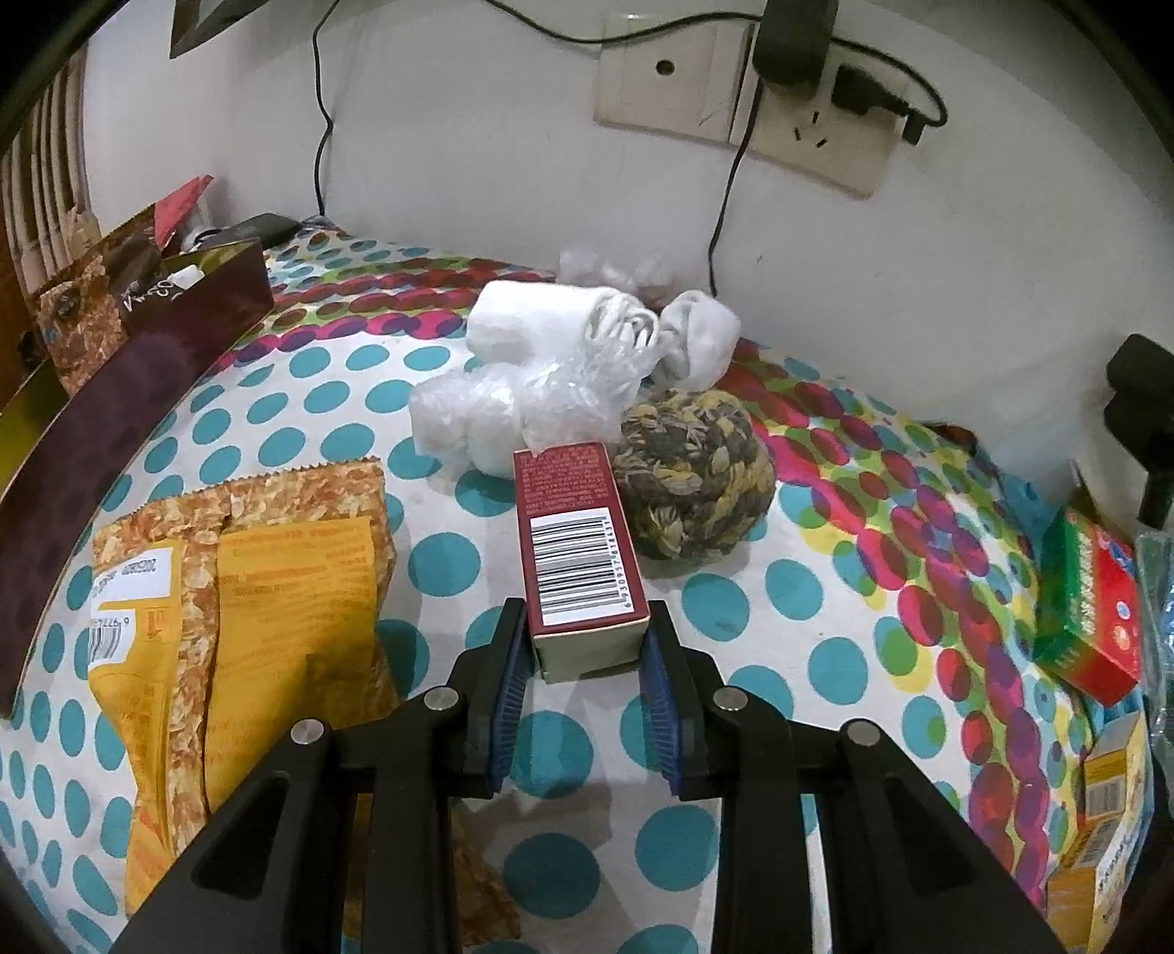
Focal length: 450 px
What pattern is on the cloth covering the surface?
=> Colourful polka dots
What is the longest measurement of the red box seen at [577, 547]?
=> Around 0.064 meters
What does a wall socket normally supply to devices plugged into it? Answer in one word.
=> Electricity
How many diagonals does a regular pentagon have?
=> Five diagonals
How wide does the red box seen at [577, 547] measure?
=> Around 0.028 meters
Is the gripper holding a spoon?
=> No, it isn't
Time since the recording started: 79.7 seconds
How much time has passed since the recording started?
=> 79.7 seconds
